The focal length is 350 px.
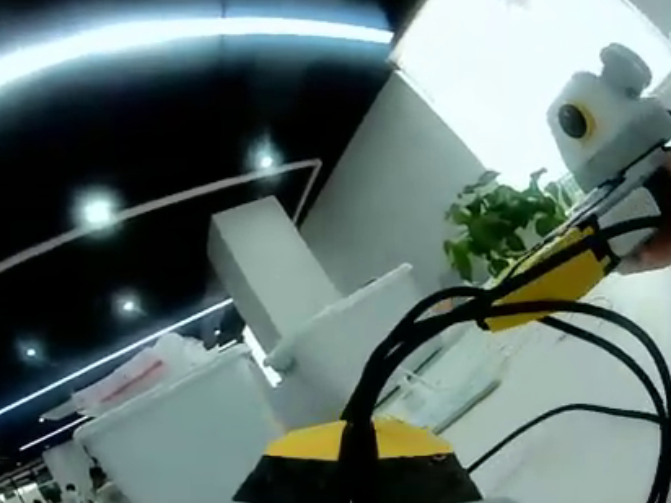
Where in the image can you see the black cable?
(650, 394)

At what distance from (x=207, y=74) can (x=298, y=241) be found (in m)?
1.802

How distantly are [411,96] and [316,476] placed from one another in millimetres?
3110

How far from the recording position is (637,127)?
12.5 cm

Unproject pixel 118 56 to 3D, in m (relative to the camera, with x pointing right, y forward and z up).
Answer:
(-1.382, 1.565, 1.205)

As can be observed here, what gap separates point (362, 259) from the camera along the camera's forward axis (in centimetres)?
397.8

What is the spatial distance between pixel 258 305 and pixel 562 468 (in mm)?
2940

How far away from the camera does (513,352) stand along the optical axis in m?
0.429

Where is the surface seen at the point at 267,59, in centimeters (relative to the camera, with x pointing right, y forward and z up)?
(-53.7, 229.3, 145.7)

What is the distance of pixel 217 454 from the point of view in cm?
54.8

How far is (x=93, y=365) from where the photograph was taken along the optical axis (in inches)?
155.31

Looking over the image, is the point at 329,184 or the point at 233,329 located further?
the point at 233,329

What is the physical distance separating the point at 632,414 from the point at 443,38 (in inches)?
117.06

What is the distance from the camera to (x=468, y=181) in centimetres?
260.8

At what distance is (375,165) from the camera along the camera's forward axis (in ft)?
11.041

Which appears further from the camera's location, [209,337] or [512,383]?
[209,337]

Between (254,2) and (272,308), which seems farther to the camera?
(272,308)

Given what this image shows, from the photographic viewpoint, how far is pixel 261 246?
3.176m
